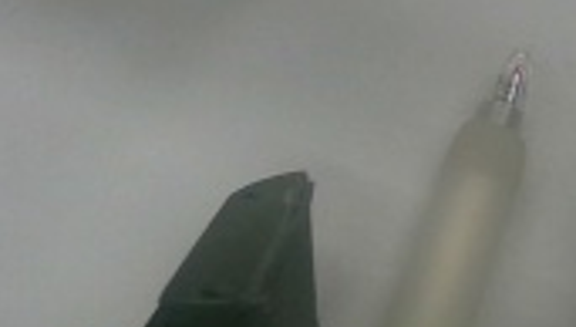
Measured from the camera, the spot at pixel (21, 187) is 124 mm away.
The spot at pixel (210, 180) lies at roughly 119 mm from the camera.
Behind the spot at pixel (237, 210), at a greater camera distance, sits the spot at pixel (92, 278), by 26 mm.
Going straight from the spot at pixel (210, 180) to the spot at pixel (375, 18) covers 39 mm.
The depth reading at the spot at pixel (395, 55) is 124 mm.
